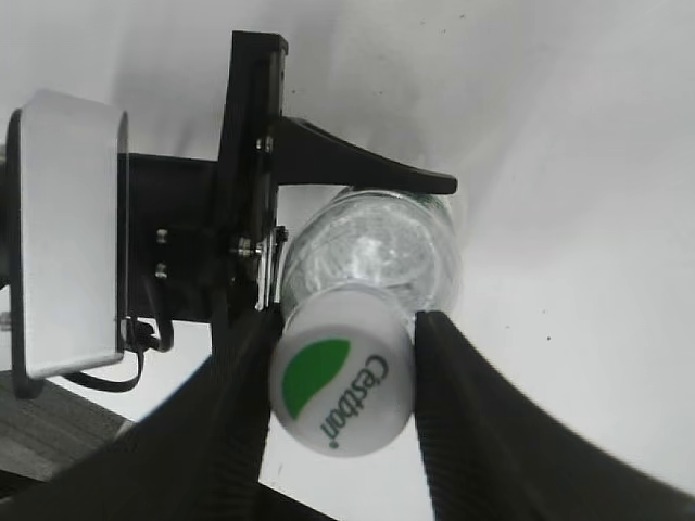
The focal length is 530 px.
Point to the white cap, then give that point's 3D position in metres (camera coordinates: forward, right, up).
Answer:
(342,376), at (0.104, -0.001, -0.026)

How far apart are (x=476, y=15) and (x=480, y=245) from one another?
0.109 metres

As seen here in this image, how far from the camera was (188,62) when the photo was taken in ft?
0.918

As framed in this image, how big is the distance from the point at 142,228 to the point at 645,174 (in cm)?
21.7

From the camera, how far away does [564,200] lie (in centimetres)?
25.7

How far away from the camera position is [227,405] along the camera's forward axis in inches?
3.25

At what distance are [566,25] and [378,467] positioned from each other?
25.5cm

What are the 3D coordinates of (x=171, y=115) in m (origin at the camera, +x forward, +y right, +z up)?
(0.290, -0.097, 0.068)

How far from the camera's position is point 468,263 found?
27.5cm

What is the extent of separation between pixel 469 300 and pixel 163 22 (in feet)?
0.704

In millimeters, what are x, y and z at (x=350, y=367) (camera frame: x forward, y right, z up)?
(103, 0, -25)

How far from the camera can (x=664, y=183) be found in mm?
245

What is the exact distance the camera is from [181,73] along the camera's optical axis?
282 mm

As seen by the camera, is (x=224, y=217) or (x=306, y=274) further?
(x=224, y=217)

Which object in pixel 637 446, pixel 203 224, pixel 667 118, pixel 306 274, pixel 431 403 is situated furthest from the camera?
pixel 637 446

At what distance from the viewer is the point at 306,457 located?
1.069 ft

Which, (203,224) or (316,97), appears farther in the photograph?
(316,97)

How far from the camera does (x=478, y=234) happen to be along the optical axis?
270 millimetres
